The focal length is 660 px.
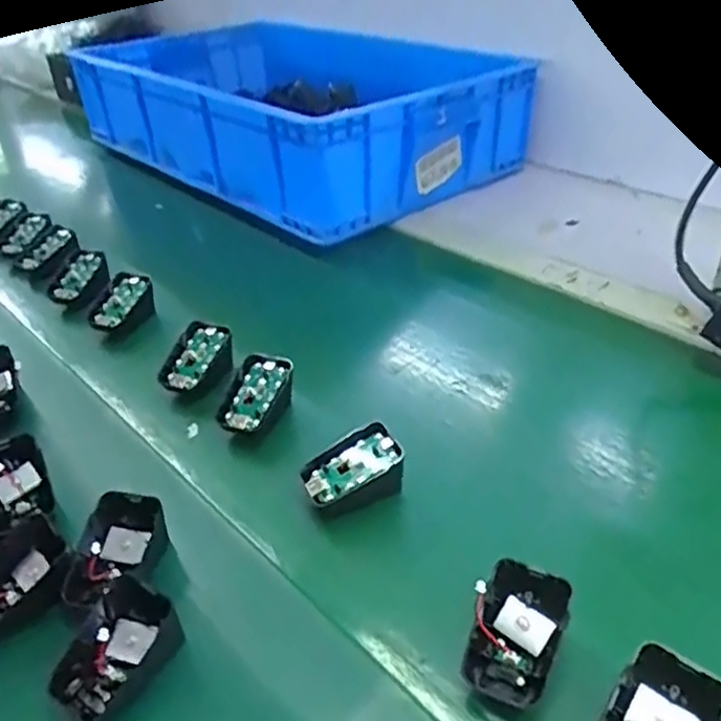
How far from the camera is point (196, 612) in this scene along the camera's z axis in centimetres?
40.4

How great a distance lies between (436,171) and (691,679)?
0.68 m

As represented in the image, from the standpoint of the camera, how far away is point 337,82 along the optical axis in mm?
1184

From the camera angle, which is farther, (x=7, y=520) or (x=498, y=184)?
(x=498, y=184)

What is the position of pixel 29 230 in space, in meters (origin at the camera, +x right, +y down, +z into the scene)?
(-0.417, -0.165, 0.838)

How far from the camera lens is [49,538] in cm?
39.2

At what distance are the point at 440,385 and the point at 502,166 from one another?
1.655ft

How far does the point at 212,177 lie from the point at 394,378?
45.5 cm

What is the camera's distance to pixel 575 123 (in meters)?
0.93

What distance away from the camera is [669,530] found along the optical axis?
0.62 metres

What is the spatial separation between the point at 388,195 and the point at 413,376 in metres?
0.32

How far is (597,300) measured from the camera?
2.148ft

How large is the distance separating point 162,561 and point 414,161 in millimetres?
580

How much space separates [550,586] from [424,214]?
605mm

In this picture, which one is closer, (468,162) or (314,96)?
(468,162)

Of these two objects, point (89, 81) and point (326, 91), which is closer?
point (89, 81)

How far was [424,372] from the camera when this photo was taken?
58.1 cm

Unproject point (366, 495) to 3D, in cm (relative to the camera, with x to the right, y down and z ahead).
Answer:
(0.4, 9.1, 44.8)

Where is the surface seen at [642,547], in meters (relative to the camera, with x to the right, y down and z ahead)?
(0.266, 0.176, 0.625)

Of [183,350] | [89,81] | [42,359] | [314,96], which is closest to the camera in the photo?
[183,350]

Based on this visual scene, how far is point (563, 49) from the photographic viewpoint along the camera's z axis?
0.91 meters

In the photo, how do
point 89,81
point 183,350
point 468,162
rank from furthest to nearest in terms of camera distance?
point 89,81, point 468,162, point 183,350

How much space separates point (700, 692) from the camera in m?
0.31
